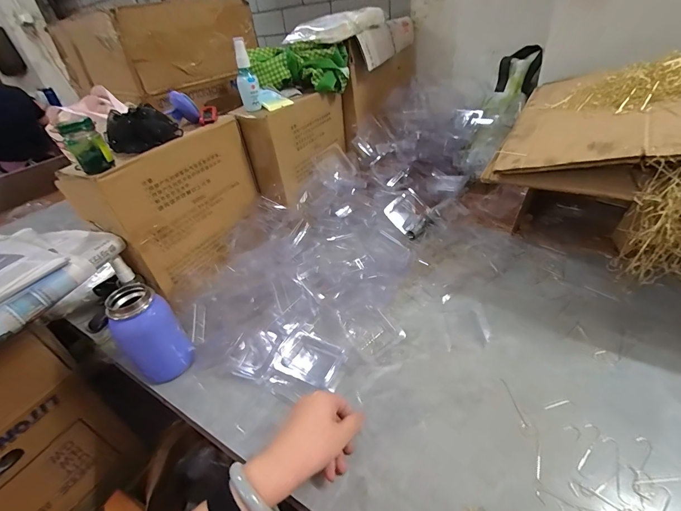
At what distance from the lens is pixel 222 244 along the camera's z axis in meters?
0.67

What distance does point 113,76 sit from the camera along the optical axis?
0.79m

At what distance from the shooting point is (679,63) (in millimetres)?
498

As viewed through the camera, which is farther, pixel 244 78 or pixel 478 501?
pixel 244 78

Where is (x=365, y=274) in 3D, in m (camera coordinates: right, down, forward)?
(0.045, 0.034, 0.595)

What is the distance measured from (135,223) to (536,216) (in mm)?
792

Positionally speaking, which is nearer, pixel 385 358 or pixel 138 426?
pixel 385 358

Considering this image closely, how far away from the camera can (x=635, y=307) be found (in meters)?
0.51

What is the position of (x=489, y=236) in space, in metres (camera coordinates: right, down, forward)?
(0.307, -0.039, 0.684)

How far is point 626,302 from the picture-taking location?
0.51 meters

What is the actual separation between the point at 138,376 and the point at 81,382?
18.1 cm

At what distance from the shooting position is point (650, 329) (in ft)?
1.56

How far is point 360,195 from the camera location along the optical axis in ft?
2.52

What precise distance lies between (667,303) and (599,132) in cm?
28.5

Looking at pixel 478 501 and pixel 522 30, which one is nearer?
pixel 478 501

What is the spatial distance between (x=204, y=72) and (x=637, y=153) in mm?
849

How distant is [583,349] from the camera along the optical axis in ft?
1.50

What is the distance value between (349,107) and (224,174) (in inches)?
15.08

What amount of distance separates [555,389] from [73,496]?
82.0cm

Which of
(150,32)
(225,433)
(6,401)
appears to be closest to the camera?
(225,433)

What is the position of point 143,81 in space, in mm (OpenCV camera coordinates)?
(-417, -369, 702)

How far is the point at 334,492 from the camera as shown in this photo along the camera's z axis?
0.35 m

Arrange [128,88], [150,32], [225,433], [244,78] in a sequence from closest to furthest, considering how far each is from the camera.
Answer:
1. [225,433]
2. [244,78]
3. [150,32]
4. [128,88]
